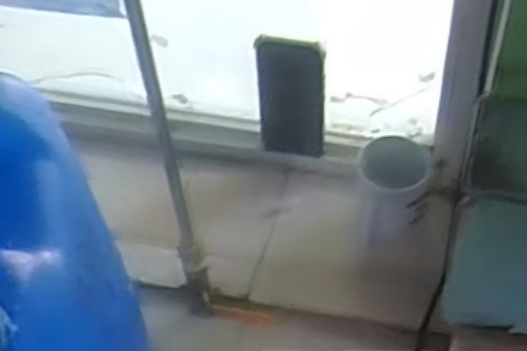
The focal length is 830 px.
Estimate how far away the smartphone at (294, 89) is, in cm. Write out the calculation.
Opposite edges: (289, 39), (289, 155)
Physical size parallel to the image plane ≈ 13.0 cm
Apparent size = 155 − 39 = 116 px
Depth = focal length × physical size ÷ apparent size = 830 × 13.0 ÷ 116 = 93.0 cm
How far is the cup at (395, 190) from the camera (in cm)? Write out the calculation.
Opposite edges: (387, 135), (387, 243)
Physical size parallel to the image plane ≈ 11.8 cm
Apparent size = 243 − 135 = 108 px
Depth = focal length × physical size ÷ apparent size = 830 × 11.8 ÷ 108 = 90.7 cm
